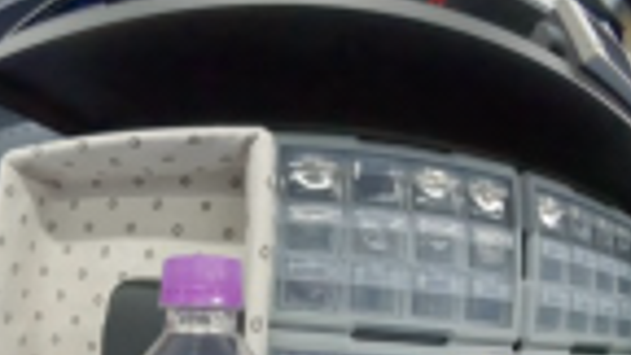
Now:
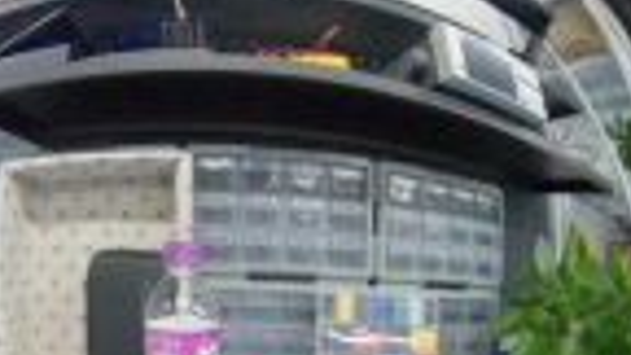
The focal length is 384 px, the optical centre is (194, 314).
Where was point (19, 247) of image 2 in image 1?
[29, 268]
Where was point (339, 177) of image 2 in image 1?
[480, 191]
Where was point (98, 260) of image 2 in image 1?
[120, 295]
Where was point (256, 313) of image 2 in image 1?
out of view
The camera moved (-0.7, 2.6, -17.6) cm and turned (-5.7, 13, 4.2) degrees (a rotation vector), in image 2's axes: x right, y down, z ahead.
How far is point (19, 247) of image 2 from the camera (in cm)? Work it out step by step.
In image 1: (29, 268)
Lens distortion: too large to triangulate
Depth ≈ 48.7 cm
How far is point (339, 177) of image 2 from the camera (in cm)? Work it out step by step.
In image 1: (480, 191)
Lens distortion: too large to triangulate
Depth ≈ 50.2 cm
